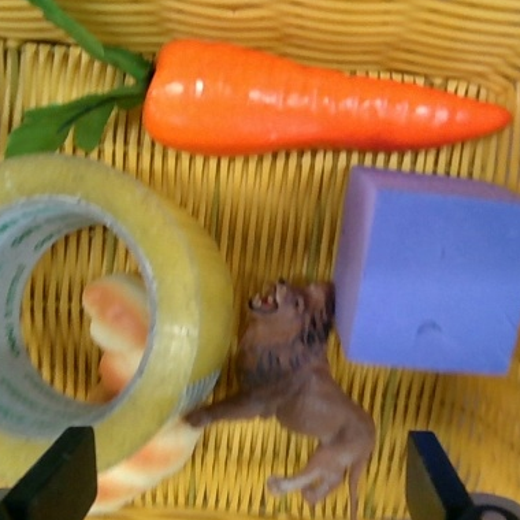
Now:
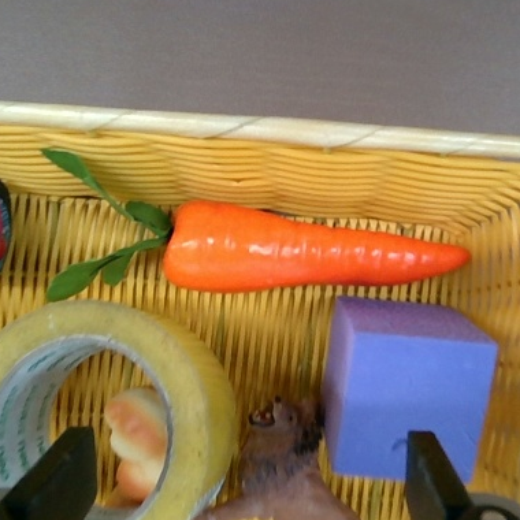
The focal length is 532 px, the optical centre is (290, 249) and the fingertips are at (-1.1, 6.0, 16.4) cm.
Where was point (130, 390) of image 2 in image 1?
[113, 275]
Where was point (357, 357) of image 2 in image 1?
[379, 221]
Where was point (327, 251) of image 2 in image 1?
[343, 101]
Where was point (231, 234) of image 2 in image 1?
[226, 76]
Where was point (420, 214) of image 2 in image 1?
[455, 62]
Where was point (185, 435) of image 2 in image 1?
[171, 311]
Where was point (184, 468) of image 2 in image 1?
[169, 349]
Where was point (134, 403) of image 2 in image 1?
[116, 287]
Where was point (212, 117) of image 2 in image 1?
out of view
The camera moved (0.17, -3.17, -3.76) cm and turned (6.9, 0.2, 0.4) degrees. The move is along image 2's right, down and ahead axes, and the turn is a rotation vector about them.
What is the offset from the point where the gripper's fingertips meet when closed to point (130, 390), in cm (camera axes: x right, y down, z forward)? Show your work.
In image 1: (113, 275)
Lens distortion: small
Without the rotation = (113, 275) rotated by (-6.9, -0.2, -0.4) degrees = (109, 341)
Disparity in y = 341 - 390 = -49 px
Pixels from centre = 341 - 249 = 92 px
Depth = (focal length * move down - pixels from centre * move ahead) / disparity = (532 * (-3.17) - 92 * (-3.76)) / (-49) = (-1686.44 - (-345.92)) / (-49) = -1340.52 / (-49) = 27.4 cm
Right of the camera = (x - centre x) * depth / focal length = (130 - 290) * 27.4 / 532 = -8.2 cm
Down from the camera = (y - centre y) * depth / focal length = (390 - 249) * 27.4 / 532 = 7.3 cm
Offset = (right, down, depth) - fingertips = (-8.2, 7.3, 27.4) - (-1.1, 6.0, 16.4) = (-7.1, 1.3, 11.0) cm
Between the fingers? no
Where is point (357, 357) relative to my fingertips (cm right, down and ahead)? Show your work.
In image 1: (379, 221)
Lens distortion: small
Without the rotation = (379, 221) rotated by (-6.9, -0.2, -0.4) degrees = (377, 285)
Disparity in y = 285 - 357 = -72 px
Pixels from centre = 285 - 249 = 36 px
Depth = (focal length * move down - pixels from centre * move ahead) / disparity = (532 * (-3.17) - 36 * (-3.76)) / (-72) = (-1686.44 - (-135.36)) / (-72) = -1551.08 / (-72) = 21.5 cm
Right of the camera = (x - centre x) * depth / focal length = (357 - 290) * 21.5 / 532 = 2.7 cm
Down from the camera = (y - centre y) * depth / focal length = (357 - 249) * 21.5 / 532 = 4.4 cm
Offset = (right, down, depth) - fingertips = (2.7, 4.4, 21.5) - (-1.1, 6.0, 16.4) = (3.8, -1.6, 5.1) cm
Between the fingers? no
